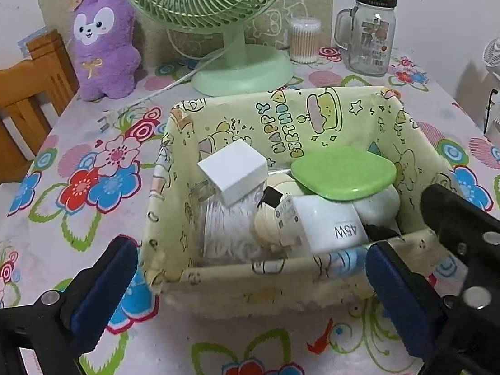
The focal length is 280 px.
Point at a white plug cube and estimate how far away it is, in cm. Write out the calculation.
Pixel: (235, 169)
Edge pixels: (214, 184), (260, 154)
Size in pixels = sqrt((260 - 214)^2 + (184 - 154)^2) = 55 px
Real size ≈ 4.5 cm
Distance from the camera = focal length * real size / size in pixels = 280 * 4.5 / 55 = 22.9 cm
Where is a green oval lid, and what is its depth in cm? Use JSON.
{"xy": [340, 173], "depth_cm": 20.7}
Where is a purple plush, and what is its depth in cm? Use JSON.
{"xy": [107, 59], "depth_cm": 40.4}
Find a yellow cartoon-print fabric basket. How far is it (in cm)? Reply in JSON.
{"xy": [285, 124], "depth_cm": 24.5}
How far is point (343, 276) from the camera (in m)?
0.126
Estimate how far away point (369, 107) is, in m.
0.239
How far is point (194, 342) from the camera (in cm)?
17.7
